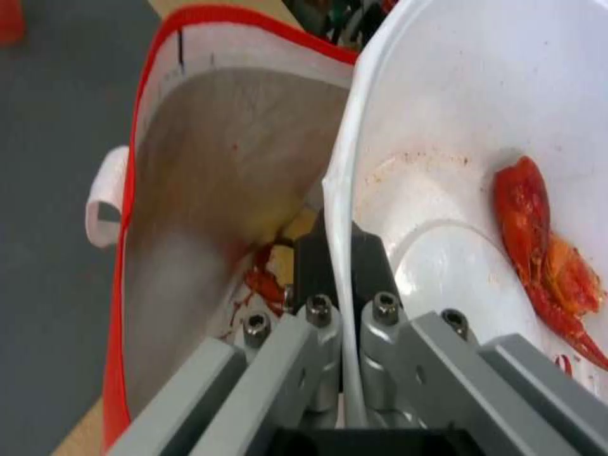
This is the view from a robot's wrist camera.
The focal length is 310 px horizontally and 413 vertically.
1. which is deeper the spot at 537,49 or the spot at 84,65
the spot at 84,65
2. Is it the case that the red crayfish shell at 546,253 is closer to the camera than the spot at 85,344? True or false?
true
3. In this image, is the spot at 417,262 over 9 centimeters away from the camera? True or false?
true
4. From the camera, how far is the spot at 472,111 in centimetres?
about 18.5 centimeters
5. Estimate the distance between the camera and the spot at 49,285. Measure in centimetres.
about 31.4 centimeters
